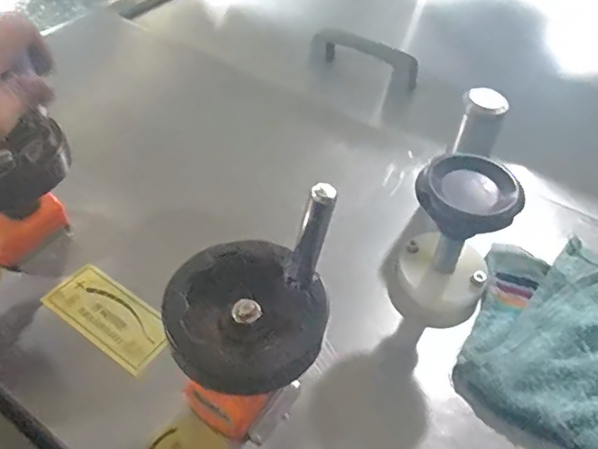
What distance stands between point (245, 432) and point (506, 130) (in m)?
0.71

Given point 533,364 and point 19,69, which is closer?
point 19,69

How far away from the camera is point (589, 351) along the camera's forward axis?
0.40 metres

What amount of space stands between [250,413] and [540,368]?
211 mm

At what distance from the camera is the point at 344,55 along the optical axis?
0.71 m

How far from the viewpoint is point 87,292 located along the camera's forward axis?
0.44 metres

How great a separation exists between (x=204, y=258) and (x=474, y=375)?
0.21 m

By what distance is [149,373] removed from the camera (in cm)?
39.3

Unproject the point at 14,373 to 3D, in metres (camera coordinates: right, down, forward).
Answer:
(-0.205, 0.108, 0.391)

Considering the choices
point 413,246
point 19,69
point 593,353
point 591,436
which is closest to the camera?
point 19,69

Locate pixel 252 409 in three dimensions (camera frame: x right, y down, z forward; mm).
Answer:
(-31, 123, 360)

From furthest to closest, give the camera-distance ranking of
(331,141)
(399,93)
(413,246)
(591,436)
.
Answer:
1. (399,93)
2. (331,141)
3. (413,246)
4. (591,436)

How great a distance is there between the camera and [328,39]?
698mm

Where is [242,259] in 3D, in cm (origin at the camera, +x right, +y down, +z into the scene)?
(-3.7, 2.3, 35.1)

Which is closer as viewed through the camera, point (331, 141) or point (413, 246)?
point (413, 246)

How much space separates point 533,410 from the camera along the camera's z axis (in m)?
0.38

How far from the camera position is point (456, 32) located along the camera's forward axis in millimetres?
957

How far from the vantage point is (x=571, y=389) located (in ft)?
1.25

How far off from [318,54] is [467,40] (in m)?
0.36

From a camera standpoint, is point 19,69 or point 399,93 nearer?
point 19,69

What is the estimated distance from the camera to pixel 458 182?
1.288 feet

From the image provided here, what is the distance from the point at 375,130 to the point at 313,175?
3.30 inches
